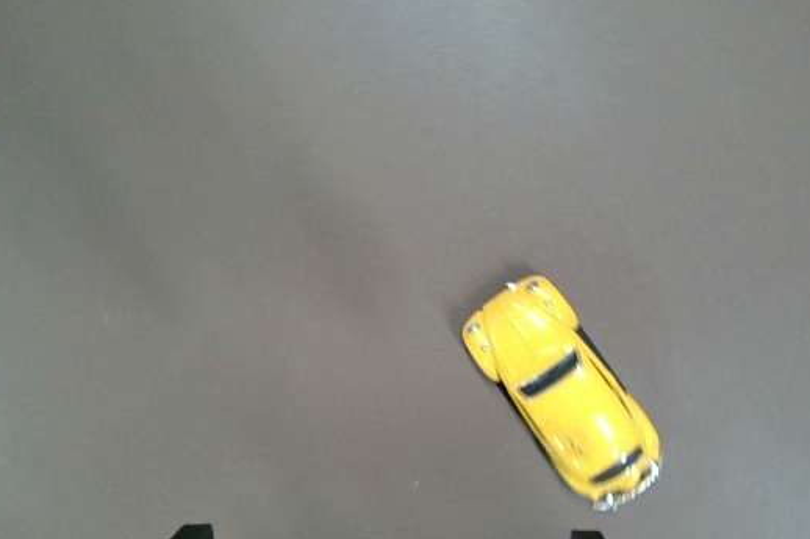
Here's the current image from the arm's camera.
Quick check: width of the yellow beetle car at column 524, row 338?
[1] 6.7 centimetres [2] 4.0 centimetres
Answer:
2
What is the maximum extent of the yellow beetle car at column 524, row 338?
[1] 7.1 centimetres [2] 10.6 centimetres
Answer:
2
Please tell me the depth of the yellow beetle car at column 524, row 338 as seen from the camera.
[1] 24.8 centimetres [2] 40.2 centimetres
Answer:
1
